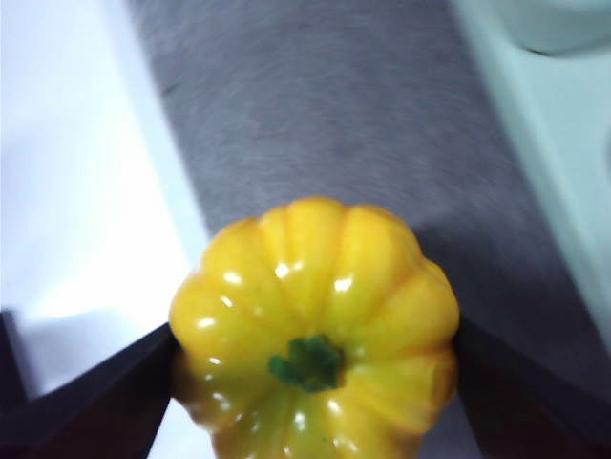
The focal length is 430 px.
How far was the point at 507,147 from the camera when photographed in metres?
0.201

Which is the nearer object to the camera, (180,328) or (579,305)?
(180,328)

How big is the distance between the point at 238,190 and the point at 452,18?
13.5 cm

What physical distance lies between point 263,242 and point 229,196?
0.118 m

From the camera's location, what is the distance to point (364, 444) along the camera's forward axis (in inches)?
3.94

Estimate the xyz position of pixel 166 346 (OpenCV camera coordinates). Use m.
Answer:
(-0.036, 0.029, 0.108)

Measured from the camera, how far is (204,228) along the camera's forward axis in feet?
0.739

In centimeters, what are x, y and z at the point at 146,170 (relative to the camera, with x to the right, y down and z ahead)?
(-9.0, -3.1, 23.3)

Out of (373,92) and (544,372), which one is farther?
(373,92)

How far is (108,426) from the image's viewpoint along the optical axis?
8.5cm

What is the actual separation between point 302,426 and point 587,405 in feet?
0.196

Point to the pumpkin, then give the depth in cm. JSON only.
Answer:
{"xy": [314, 335], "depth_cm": 10.4}

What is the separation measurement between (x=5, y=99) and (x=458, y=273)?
27.1 cm

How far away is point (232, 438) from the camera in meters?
0.105

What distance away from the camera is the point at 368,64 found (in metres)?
0.215

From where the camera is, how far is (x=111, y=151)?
237mm

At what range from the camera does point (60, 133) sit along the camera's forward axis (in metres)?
0.244

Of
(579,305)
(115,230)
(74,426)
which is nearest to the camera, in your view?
(74,426)
